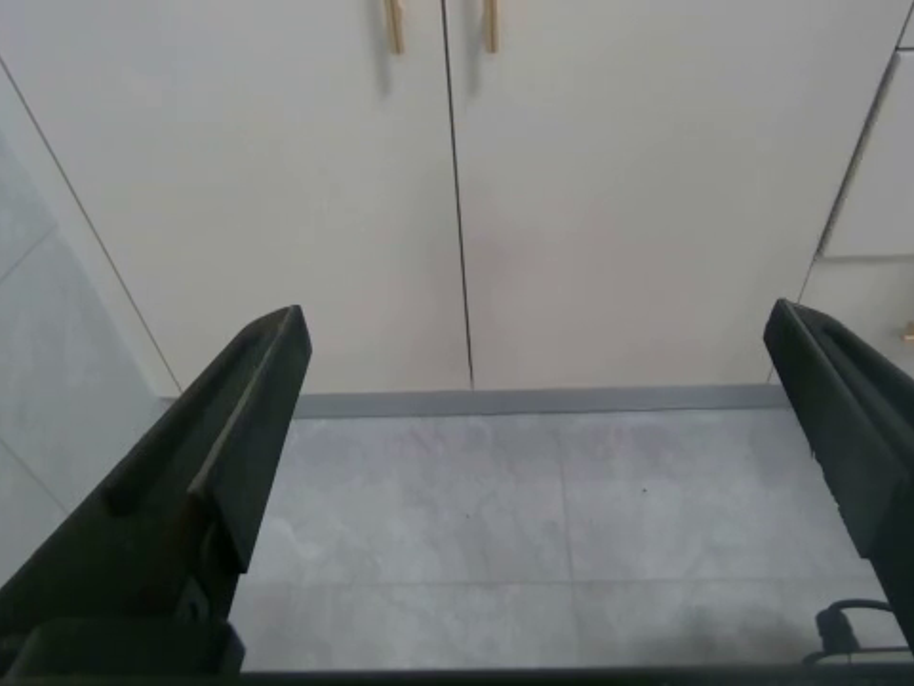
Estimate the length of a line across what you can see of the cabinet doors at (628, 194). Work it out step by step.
True size ~ 41.7 cm
Edge pixels: (459, 194), (834, 194)
Size in the image = 834 - 459 = 375 px
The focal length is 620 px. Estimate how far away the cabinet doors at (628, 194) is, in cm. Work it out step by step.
Depth = focal length * true size / size in the image = 620 * 41.7 / 375 = 68.9 cm
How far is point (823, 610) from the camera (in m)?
0.75
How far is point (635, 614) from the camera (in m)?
0.78
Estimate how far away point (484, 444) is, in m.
0.98
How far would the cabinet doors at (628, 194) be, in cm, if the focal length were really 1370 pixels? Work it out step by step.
Depth = focal length * true size / size in the image = 1370 * 41.7 / 375 = 152.3 cm
